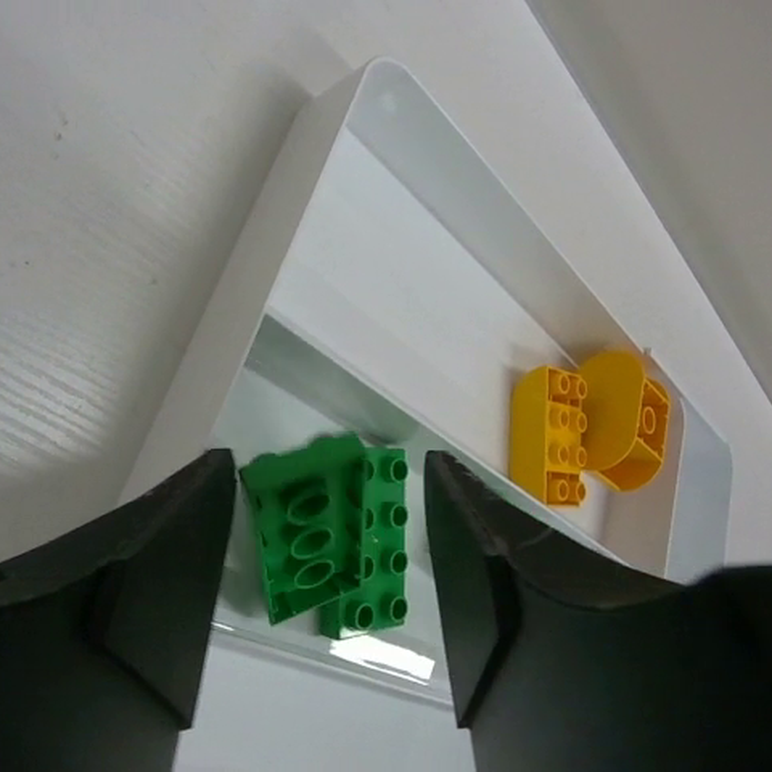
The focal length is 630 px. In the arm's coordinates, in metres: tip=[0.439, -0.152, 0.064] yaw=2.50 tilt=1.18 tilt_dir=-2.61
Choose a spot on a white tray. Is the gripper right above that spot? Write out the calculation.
White tray: at (216, 344)
Where the gripper would land: (236, 466)
Error right in the picture ≈ -0.012 m
Error up in the picture ≈ 0.032 m
Picture right, in the arm's axes = (cos(yaw), sin(yaw)) = (cos(2.50), sin(2.50)) = (-0.801, 0.598)
Picture up, in the arm's axes = (-sin(yaw), cos(yaw)) = (-0.598, -0.801)
Move = error right * picture right + error up * picture up = -0.012 * (-0.801, 0.598) + 0.032 * (-0.598, -0.801) = (-0.010, -0.033) m
Goal = tip + move = (0.439, -0.152) + (-0.010, -0.033) = (0.429, -0.185) m
Length of the move = sqrt((-0.010)^2 + (-0.033)^2) = 0.034 m
Lined up (within 0.02 m)? 0.034 >= 0.02, so no
